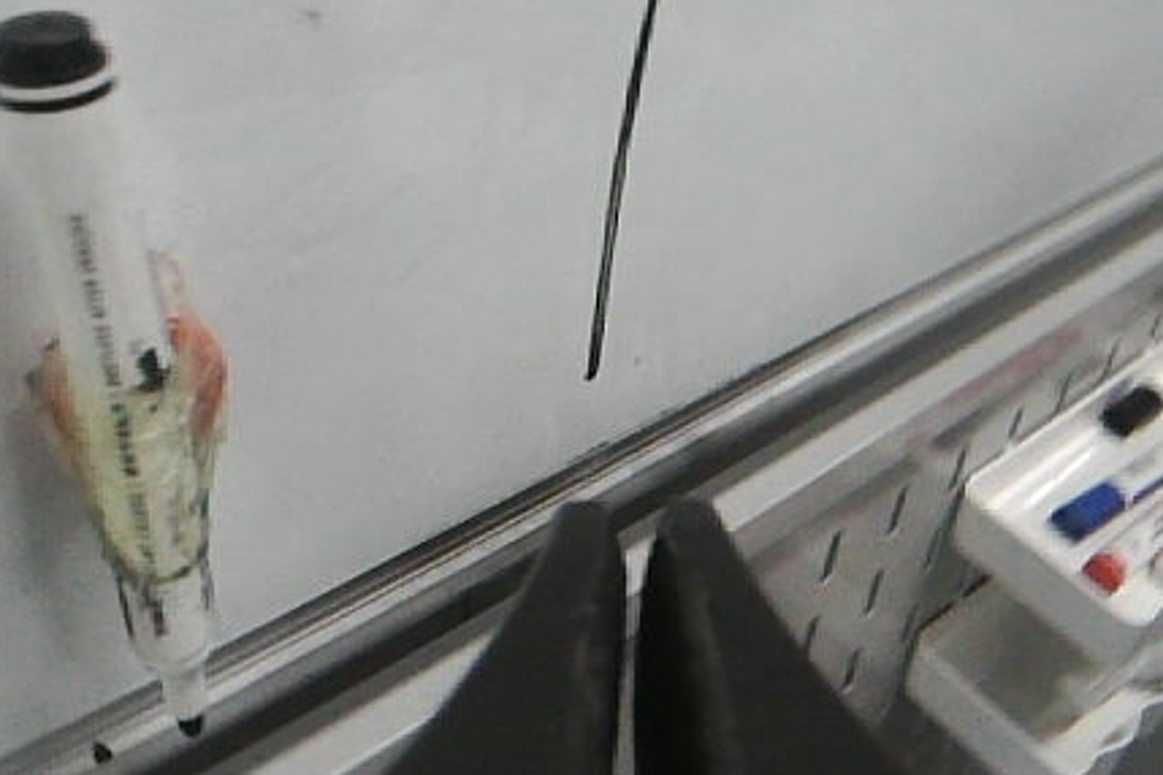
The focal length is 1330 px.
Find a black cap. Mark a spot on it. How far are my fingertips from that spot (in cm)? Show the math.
Where the fingertips would meet: pixel (631, 596), depth ≈ 11.6 cm
Black cap: pixel (47, 52), depth ≈ 16.8 cm
Forward = object depth - fingertip depth = 16.8 - 11.6 = 5.2 cm
Right of the fingertips ≈ -7.3 cm
Down from the fingertips ≈ -5.4 cm
Distance = √(forward² + right² + down²) = √(5.2² + (-7.3)² + (-5.4)²) = 10.5 cm
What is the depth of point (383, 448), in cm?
27.3
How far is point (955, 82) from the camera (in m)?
0.374
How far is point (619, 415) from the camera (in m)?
0.328
